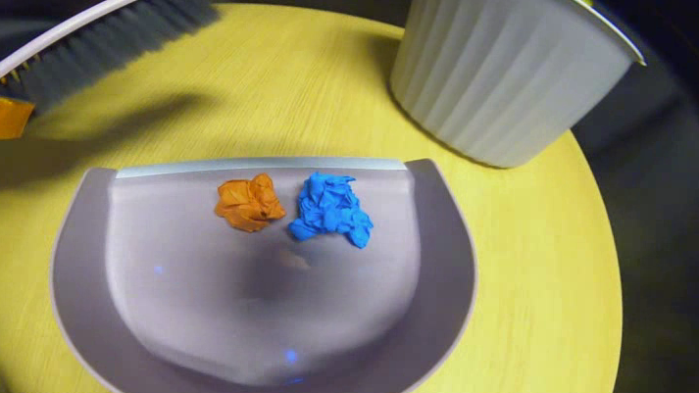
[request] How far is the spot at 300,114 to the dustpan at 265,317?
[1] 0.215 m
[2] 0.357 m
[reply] 1
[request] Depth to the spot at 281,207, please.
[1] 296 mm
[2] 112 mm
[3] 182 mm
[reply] 3
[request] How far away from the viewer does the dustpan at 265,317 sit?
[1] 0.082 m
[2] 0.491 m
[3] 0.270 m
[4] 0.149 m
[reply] 4
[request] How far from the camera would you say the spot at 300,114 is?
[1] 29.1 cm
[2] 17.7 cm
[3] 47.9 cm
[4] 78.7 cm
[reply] 1
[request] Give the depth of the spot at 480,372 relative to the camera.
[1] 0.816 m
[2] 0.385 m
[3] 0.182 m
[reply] 3
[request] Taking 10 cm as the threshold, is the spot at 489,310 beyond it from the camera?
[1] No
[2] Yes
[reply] 2
